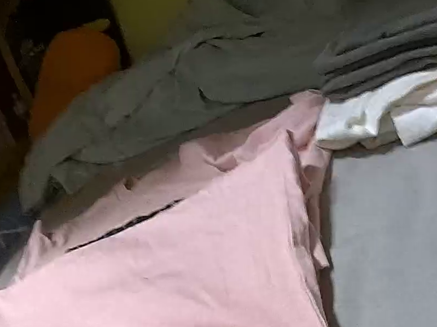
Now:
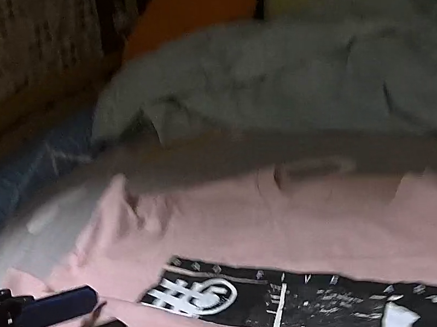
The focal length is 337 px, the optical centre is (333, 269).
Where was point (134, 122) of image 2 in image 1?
[48, 186]
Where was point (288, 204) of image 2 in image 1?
[130, 195]
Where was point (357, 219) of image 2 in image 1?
[160, 184]
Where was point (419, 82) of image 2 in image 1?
[217, 73]
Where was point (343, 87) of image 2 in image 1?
[174, 100]
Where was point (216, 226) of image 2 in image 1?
[91, 225]
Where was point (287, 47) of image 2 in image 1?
[136, 85]
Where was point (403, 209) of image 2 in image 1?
[181, 165]
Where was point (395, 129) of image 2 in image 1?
[213, 114]
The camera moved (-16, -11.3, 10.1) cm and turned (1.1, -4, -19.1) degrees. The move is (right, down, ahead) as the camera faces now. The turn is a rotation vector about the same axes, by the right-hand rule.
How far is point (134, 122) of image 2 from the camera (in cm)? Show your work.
Same point in image 1: (48, 186)
Lens distortion: too large to triangulate
Depth by eye ≈ 55.5 cm
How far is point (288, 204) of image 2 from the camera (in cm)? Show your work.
Same point in image 1: (130, 195)
Lens distortion: too large to triangulate
Depth by eye ≈ 30.6 cm
